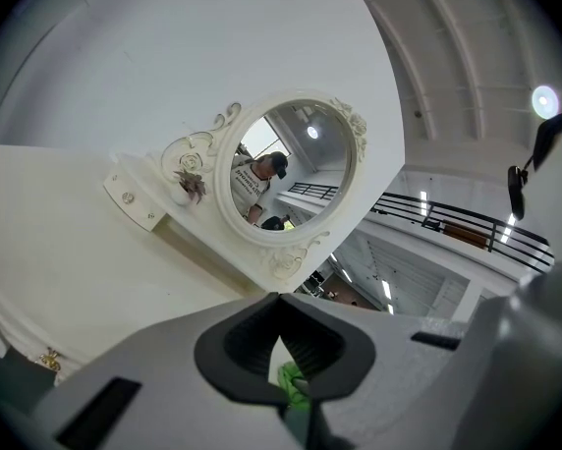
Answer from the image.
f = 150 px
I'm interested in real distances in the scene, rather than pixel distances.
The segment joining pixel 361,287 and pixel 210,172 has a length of 611cm.
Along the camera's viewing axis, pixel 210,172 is 40cm out.
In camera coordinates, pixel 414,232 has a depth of 217cm.
